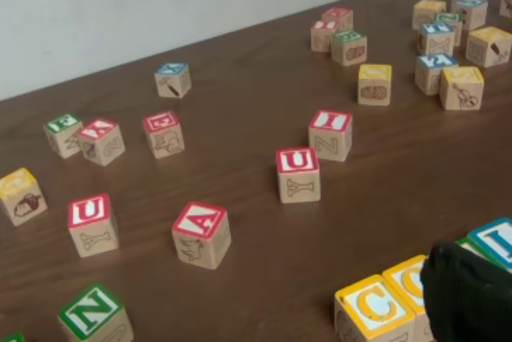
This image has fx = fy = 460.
Q: What is wider in real life, the cube at (201, 230) or the green block at (92, 308)?
A: the cube
Q: To end up at the cube at (201, 230), should the green block at (92, 308) be nudged left or right?
A: right
Q: Looking from the green block at (92, 308) in the image, is the cube at (201, 230) up or down?
A: up
